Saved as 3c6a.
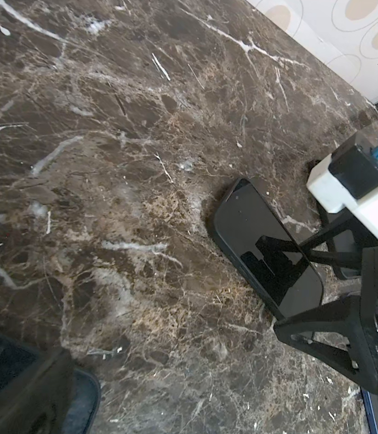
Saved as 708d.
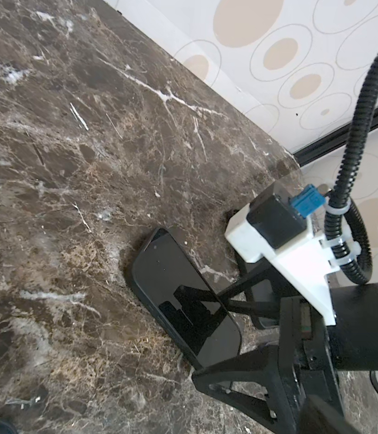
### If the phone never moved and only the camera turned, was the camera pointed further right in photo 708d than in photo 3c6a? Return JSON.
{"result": "yes"}

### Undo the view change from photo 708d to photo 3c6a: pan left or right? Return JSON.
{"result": "right"}

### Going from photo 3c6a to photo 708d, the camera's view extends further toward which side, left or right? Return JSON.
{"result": "right"}

